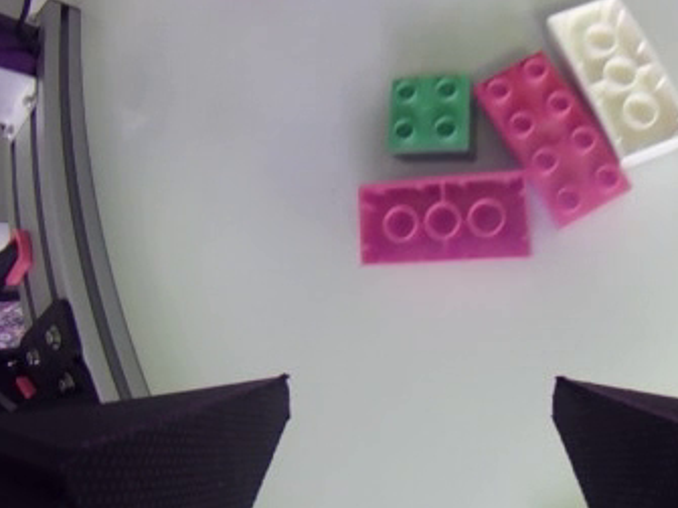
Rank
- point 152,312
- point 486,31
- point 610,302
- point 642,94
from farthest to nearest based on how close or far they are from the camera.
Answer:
1. point 152,312
2. point 486,31
3. point 610,302
4. point 642,94

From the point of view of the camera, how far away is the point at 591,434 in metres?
0.080

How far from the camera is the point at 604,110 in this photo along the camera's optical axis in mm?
138

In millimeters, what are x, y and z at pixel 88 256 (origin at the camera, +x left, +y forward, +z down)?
(164, 268, 0)

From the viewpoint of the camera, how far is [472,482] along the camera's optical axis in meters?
0.174

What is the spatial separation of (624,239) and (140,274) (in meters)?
0.257

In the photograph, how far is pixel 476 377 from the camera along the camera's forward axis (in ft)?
0.574

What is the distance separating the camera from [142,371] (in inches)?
10.40

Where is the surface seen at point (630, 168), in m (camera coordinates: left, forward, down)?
(-0.110, 0.150, -0.034)

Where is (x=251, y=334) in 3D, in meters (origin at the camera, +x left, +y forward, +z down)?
(0.044, 0.225, 0.039)

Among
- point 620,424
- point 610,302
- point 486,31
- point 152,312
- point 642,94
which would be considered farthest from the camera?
point 152,312

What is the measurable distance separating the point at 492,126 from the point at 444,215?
4.6 cm

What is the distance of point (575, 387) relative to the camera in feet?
0.298

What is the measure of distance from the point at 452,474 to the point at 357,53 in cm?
19.5

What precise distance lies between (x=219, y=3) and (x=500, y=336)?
24.6 cm

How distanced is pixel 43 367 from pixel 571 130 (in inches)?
12.27

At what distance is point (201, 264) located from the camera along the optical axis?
241 millimetres

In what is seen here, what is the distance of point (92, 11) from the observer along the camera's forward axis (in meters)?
0.324

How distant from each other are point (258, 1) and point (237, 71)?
0.148ft

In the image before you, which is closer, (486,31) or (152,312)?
(486,31)

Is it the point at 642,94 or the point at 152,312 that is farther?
the point at 152,312

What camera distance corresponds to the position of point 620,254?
5.96 inches

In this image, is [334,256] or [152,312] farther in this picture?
[152,312]
